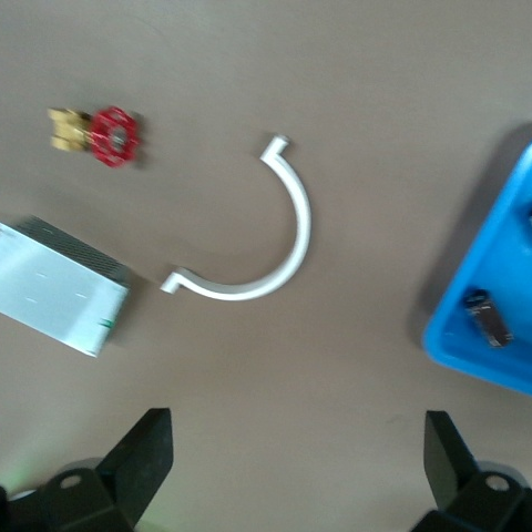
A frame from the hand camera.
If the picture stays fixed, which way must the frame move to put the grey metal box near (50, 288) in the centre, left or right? Left
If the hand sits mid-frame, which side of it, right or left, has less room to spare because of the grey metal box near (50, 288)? Left
